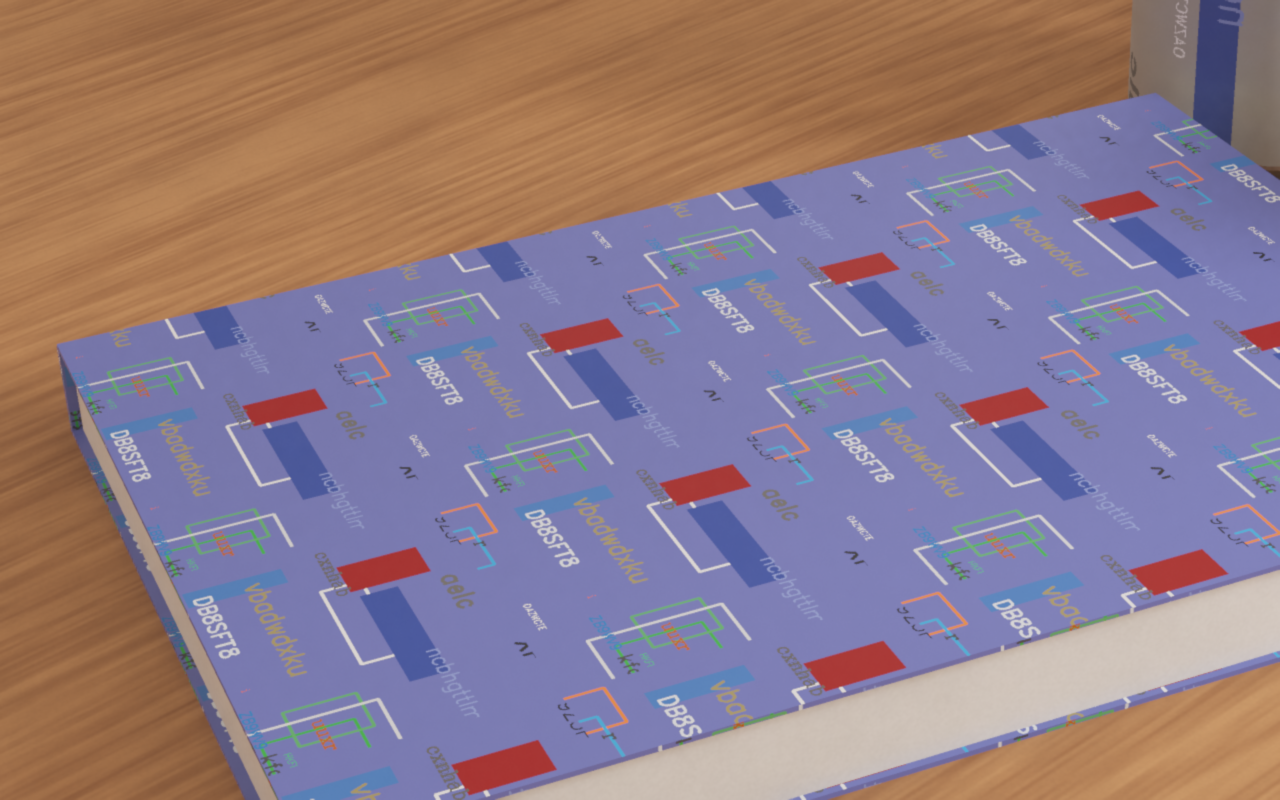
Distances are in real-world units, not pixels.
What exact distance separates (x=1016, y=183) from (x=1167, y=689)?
0.146 metres

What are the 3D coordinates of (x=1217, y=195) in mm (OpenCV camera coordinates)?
(114, -41, 561)

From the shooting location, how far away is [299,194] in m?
0.624

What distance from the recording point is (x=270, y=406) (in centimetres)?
50.7

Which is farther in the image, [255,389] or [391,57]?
[391,57]

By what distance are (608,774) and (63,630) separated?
11.6cm

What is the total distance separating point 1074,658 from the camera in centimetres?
44.4

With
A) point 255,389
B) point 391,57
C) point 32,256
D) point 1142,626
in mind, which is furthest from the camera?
point 391,57

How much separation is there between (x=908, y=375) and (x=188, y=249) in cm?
17.6

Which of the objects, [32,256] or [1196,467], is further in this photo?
[32,256]

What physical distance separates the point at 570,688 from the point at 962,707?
0.062m

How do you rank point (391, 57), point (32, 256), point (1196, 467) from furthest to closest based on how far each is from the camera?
point (391, 57) > point (32, 256) > point (1196, 467)

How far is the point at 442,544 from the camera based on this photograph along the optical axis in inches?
18.35

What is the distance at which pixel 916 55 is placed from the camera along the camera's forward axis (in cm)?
67.2

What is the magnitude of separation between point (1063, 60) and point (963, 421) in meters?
0.198

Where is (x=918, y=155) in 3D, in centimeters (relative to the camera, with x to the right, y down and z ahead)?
(5.7, -5.0, 58.2)

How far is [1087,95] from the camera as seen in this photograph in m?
0.649

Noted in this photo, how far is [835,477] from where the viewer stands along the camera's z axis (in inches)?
18.83

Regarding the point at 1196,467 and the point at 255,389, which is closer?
the point at 1196,467

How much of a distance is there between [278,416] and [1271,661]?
6.97 inches

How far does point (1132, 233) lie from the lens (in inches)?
21.60

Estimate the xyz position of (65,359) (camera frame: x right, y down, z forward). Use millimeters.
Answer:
(-107, -8, 525)

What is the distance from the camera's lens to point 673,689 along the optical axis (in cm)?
42.9
